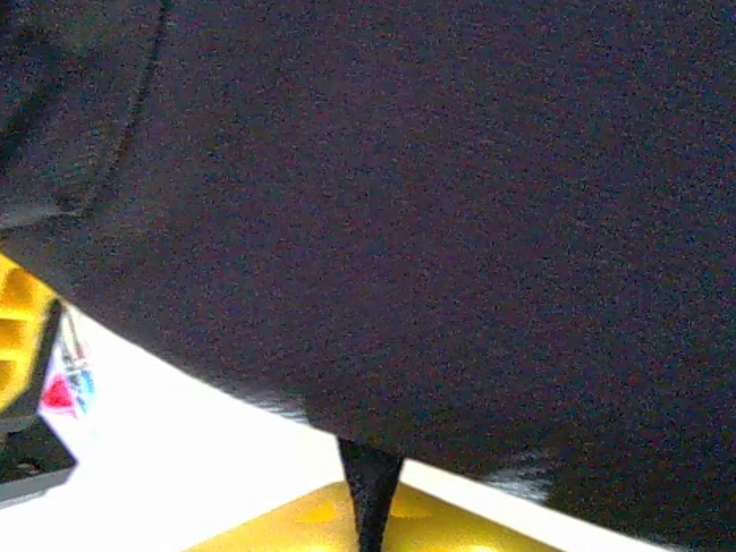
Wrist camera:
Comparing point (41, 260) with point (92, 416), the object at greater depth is point (92, 416).
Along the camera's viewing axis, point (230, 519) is 39cm out.
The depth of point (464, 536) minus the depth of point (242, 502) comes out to -30cm.
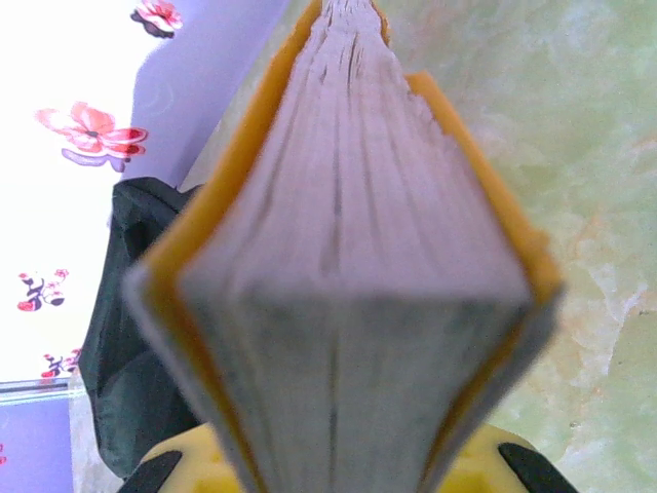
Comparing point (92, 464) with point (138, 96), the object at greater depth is point (92, 464).
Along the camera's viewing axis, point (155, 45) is 42cm out.
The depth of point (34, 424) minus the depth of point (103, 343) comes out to 39cm.
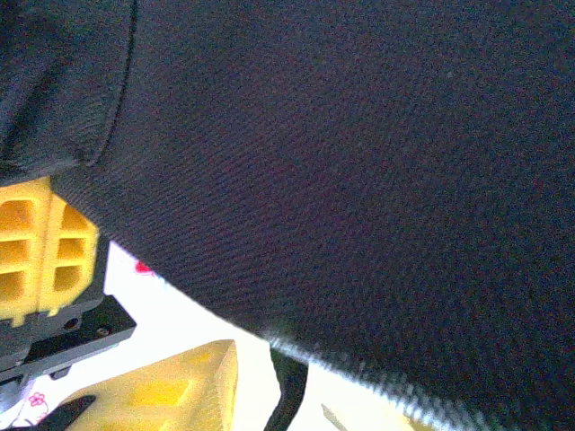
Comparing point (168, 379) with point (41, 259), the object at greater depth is point (41, 259).
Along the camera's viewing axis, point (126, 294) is 61cm out.
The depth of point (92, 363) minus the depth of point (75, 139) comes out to 46cm.
